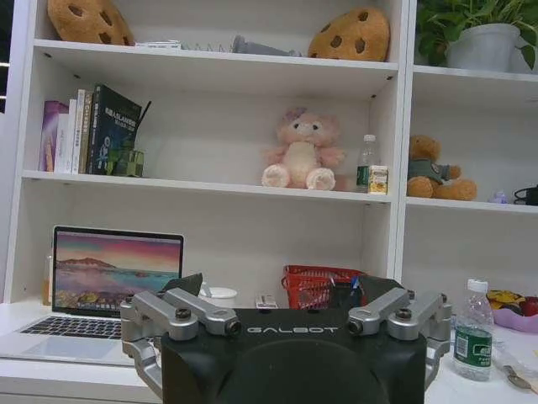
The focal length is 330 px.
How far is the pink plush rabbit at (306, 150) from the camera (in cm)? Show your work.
Physical span: about 18.8 cm
Opposite edges: (282, 146), (344, 157)
Apparent span = sqrt((344 - 282)^2 + (157 - 146)^2) = 63 px
Distance = focal length * physical span / apparent span = 330 * 18.8 / 63 = 98.5 cm
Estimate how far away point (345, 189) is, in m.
1.024
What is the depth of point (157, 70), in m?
0.955
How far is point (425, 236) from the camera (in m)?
1.085
